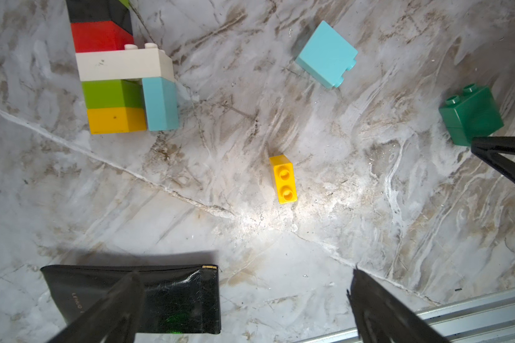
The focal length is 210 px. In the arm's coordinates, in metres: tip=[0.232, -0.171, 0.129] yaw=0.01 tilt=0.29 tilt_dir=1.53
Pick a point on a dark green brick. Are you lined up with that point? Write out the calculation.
Dark green brick: pixel (470, 119)
Where the gripper would land: (244, 193)
Gap right in the picture ≈ 0.200 m
Gap up in the picture ≈ 0.069 m
Picture right, in the arm's axes = (cos(yaw), sin(yaw)) = (cos(0.01), sin(0.01)) = (1.000, 0.010)
Picture up, in the arm's axes = (-sin(yaw), cos(yaw)) = (-0.010, 1.000)
Move = gap right × picture right + gap up × picture up = 0.200 × (1.000, 0.010) + 0.069 × (-0.010, 1.000) = (0.199, 0.071) m
New position = tip + move = (0.232, -0.171) + (0.199, 0.071) = (0.431, -0.100) m
Length of the move = √(0.199² + 0.071²) = 0.211 m
Lined up (within 0.02 m)? 0.211 ≥ 0.02, so no
